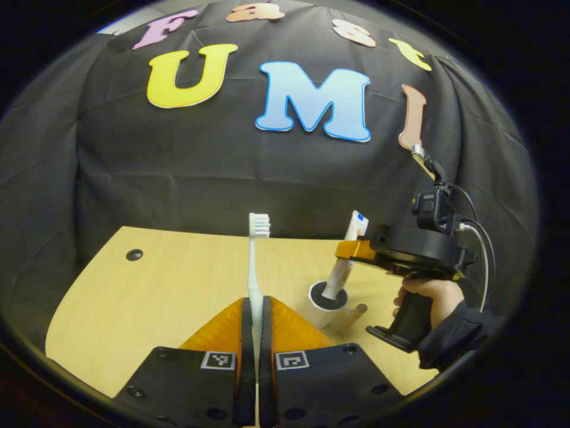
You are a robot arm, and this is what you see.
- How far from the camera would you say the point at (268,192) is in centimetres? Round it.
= 66
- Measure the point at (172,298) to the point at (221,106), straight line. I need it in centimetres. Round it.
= 64
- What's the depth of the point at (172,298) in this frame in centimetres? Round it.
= 35
